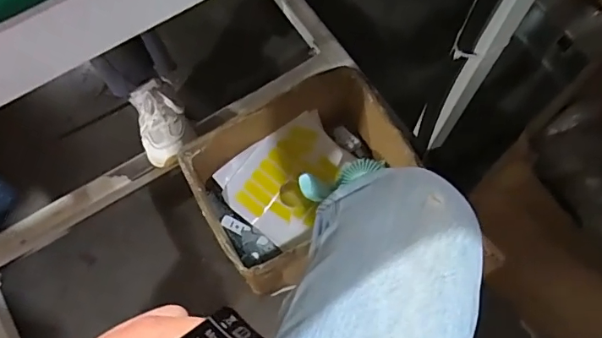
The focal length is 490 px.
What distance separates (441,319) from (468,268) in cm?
4.5

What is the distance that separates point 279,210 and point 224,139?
0.582ft

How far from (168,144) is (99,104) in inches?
12.56

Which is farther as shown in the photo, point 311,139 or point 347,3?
point 347,3

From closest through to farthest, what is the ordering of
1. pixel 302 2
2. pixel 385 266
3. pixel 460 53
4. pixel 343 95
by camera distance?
pixel 385 266
pixel 460 53
pixel 343 95
pixel 302 2

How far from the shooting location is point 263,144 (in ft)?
2.86

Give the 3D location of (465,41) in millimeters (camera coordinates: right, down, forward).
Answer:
(179, -139, 538)

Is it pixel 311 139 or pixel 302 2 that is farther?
pixel 302 2

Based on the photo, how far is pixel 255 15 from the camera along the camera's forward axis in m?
1.10

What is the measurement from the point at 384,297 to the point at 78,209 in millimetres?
716

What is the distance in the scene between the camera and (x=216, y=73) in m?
1.09

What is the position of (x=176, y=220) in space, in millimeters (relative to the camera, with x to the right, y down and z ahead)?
(-235, 98, 929)

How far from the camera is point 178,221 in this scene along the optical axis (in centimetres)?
92.7

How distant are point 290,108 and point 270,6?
0.39 m

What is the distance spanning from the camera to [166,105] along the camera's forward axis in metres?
0.84

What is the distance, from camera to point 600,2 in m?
0.90

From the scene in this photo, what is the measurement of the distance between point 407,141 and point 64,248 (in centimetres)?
66.5

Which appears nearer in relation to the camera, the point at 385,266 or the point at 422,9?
the point at 385,266

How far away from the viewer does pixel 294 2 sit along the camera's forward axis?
999 millimetres

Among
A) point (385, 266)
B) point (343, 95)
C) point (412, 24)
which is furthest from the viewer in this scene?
point (412, 24)

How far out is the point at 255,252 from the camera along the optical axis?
882 millimetres

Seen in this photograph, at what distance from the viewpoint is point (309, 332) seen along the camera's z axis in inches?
12.60

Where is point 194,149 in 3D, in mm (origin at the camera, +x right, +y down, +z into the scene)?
(-165, -31, 769)
